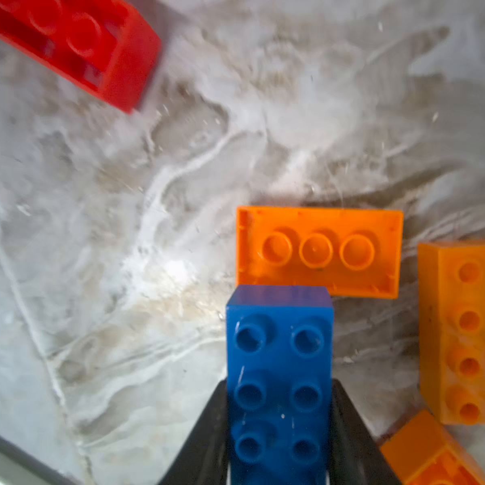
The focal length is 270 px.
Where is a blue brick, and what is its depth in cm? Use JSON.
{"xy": [278, 319], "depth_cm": 7.9}
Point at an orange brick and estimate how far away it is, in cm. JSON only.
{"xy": [332, 248], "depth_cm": 10.6}
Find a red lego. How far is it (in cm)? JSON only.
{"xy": [92, 39], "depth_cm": 10.0}
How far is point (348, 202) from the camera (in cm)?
11.7
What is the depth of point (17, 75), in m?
0.123
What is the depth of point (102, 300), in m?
0.131
